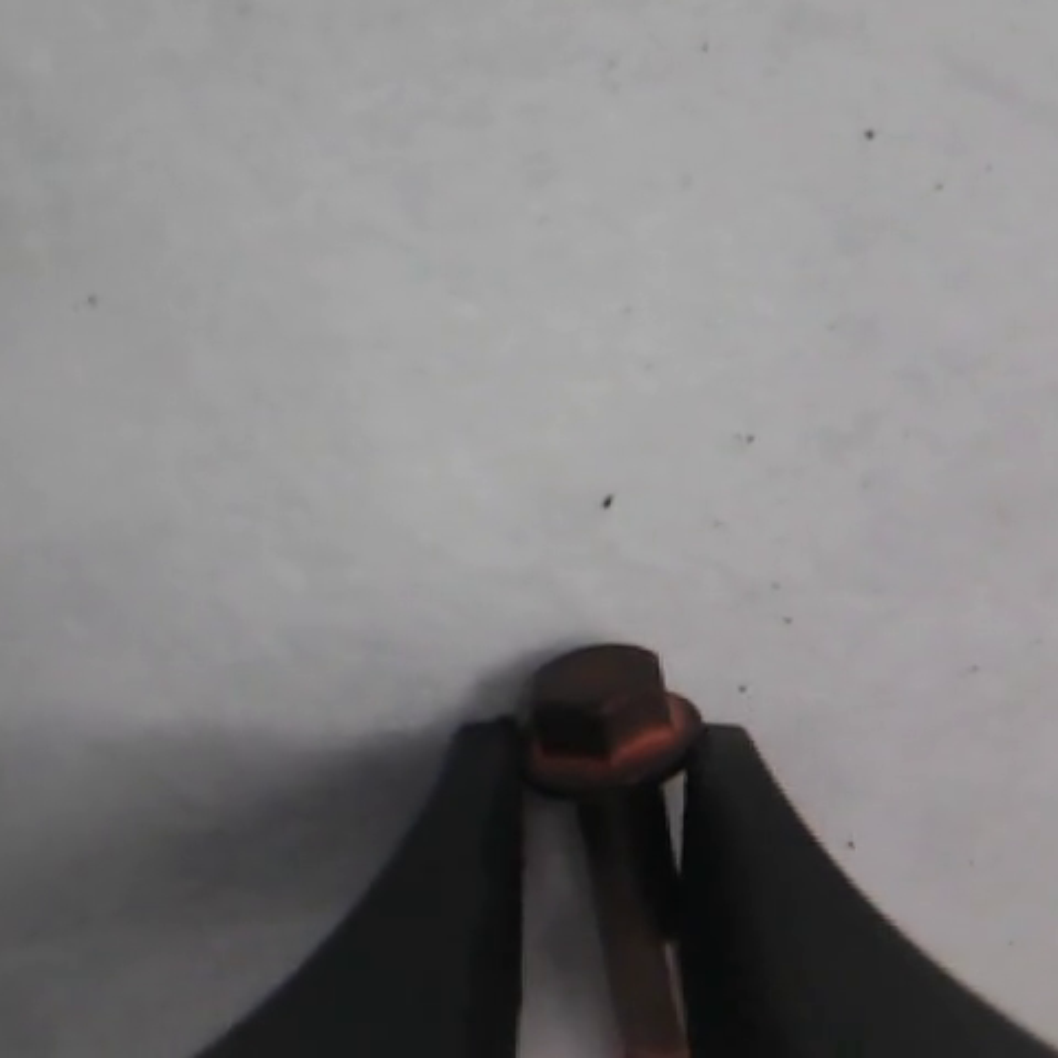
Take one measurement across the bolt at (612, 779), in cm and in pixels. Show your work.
Actual size ≈ 4.2 cm
Edge pixels: (612, 646), (612, 1008)
Size in pixels = 1008 - 646 = 362 px
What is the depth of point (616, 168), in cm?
11.3
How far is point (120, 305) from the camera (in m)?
0.101
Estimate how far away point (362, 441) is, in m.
0.110
